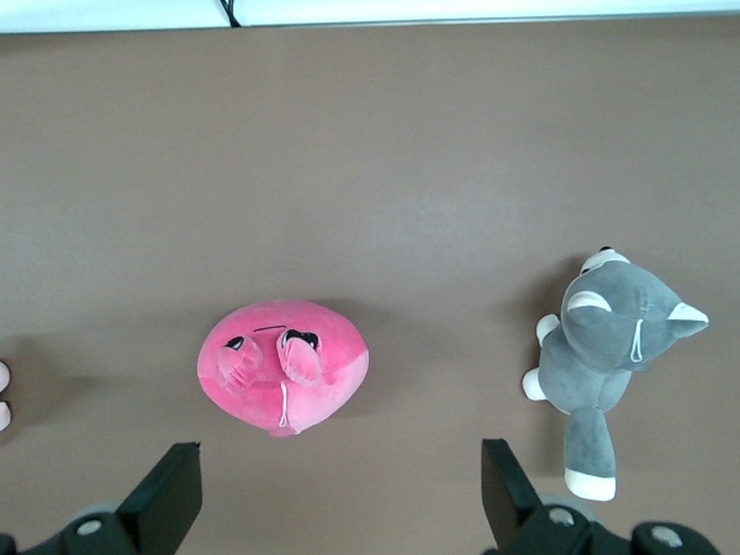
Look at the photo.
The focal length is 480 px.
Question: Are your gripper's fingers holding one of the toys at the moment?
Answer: No, the gripper's fingers are open and neither toy is between them in its grasp.

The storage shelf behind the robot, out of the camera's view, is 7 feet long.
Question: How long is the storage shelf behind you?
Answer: The storage shelf behind me is 7 feet long.

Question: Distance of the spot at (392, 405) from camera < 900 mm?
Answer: yes

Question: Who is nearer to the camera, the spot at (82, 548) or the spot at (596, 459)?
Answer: the spot at (82, 548)

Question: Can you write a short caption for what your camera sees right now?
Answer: Two plush toys lie on a plain brownish surface in front of the gripper, with part of something white at the left edge.

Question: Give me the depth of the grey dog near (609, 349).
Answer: approx. 482 mm

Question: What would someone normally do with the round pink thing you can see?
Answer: It's a soft plush toy, normally used for playing with or cuddling, and its loop suggests it can be hung up too.

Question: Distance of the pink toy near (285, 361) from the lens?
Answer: approx. 444 mm

